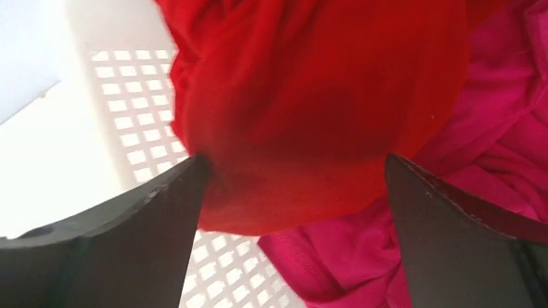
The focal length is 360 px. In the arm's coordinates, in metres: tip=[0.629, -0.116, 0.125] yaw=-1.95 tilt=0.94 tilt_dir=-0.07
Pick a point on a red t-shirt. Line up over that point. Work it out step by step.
Red t-shirt: at (315, 32)
Spot straight below the gripper: (294, 163)
Gap right in the image ≈ 0.014 m
Gap up in the image ≈ 0.049 m
Image right, in the arm's axes = (cos(yaw), sin(yaw)) = (cos(-1.95), sin(-1.95)) = (-0.370, -0.929)
Image up, in the arm's axes = (-sin(yaw), cos(yaw)) = (0.929, -0.370)
Move = gap right × image right + gap up × image up = 0.014 × (-0.370, -0.929) + 0.049 × (0.929, -0.370) = (0.040, -0.031) m
Goal = tip + move = (0.629, -0.116) + (0.040, -0.031) = (0.669, -0.147) m
Length of the move = √(0.040² + (-0.031)²) = 0.051 m
Already lined up (within 0.02 m)? 0.051 ≥ 0.02, so no
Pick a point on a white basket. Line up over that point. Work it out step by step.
White basket: at (140, 107)
Spot straight below the gripper: (294, 163)
Gap right in the image ≈ -0.104 m
Gap up in the image ≈ 0.025 m
Image right, in the arm's axes = (cos(yaw), sin(yaw)) = (cos(-1.95), sin(-1.95)) = (-0.370, -0.929)
Image up, in the arm's axes = (-sin(yaw), cos(yaw)) = (0.929, -0.370)
Move = gap right × image right + gap up × image up = -0.104 × (-0.370, -0.929) + 0.025 × (0.929, -0.370) = (0.062, 0.087) m
Goal = tip + move = (0.629, -0.116) + (0.062, 0.087) = (0.691, -0.029) m
Length of the move = √(0.062² + 0.087²) = 0.107 m
Already lined up (within 0.02 m)? 0.107 ≥ 0.02, so no
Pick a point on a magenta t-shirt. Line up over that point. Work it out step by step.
Magenta t-shirt: at (519, 126)
Spot straight below the gripper: (294, 163)
Gap right in the image ≈ 0.092 m
Gap up in the image ≈ 0.013 m
Image right, in the arm's axes = (cos(yaw), sin(yaw)) = (cos(-1.95), sin(-1.95)) = (-0.370, -0.929)
Image up, in the arm's axes = (-sin(yaw), cos(yaw)) = (0.929, -0.370)
Move = gap right × image right + gap up × image up = 0.092 × (-0.370, -0.929) + 0.013 × (0.929, -0.370) = (-0.022, -0.090) m
Goal = tip + move = (0.629, -0.116) + (-0.022, -0.090) = (0.607, -0.206) m
Length of the move = √((-0.022)² + (-0.090)²) = 0.093 m
Already lined up (within 0.02 m)? 0.093 ≥ 0.02, so no
